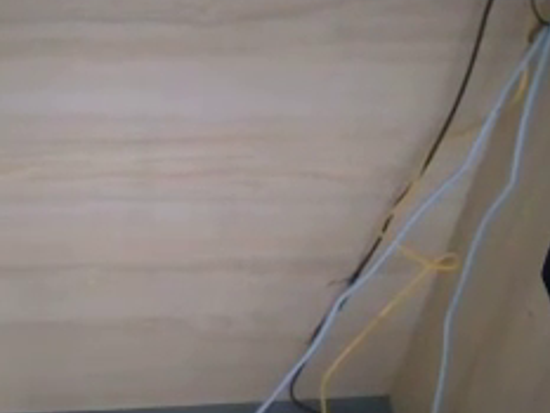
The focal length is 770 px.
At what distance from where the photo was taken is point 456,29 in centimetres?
79.1

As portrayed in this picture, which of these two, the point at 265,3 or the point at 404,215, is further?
the point at 404,215

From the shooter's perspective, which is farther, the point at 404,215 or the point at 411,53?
the point at 404,215

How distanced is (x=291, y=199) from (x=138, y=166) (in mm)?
182

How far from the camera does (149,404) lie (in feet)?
3.667

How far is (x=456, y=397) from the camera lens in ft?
3.186

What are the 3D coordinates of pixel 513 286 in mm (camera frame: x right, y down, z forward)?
(250, 89, 852)

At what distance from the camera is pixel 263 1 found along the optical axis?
2.422 ft

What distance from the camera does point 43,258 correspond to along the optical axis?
0.889m

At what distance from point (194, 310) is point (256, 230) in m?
0.153

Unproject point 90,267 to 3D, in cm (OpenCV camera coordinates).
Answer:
(-22.1, 7.6, 91.2)

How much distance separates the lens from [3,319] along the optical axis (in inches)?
37.19

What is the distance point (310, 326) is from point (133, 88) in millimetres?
445

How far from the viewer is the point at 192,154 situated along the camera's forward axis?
2.726 feet

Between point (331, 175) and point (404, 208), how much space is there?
9.9 centimetres

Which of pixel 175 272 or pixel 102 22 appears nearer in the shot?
pixel 102 22

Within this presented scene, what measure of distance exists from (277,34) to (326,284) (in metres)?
0.364

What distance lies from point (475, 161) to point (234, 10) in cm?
31.9

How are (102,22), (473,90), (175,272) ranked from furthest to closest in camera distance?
(175,272), (473,90), (102,22)

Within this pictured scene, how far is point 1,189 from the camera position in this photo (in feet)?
2.664

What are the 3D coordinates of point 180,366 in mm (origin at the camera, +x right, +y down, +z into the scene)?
(-134, 228, 1069)

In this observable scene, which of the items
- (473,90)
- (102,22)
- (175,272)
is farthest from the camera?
(175,272)

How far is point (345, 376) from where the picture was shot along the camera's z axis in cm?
113.7
